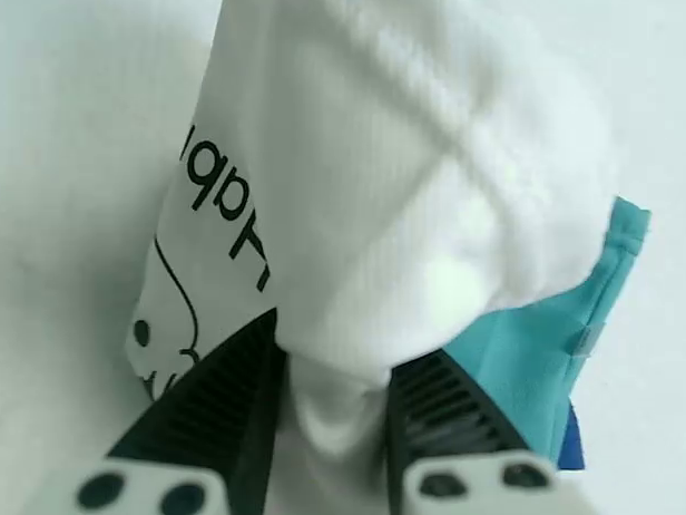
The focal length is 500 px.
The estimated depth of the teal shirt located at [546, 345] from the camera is 196 mm.
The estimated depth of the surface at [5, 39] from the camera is 229 mm.
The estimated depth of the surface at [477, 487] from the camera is 73 mm.
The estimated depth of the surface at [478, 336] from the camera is 196 mm.
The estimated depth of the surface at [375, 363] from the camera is 96 mm.
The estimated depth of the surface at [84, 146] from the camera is 231 mm.
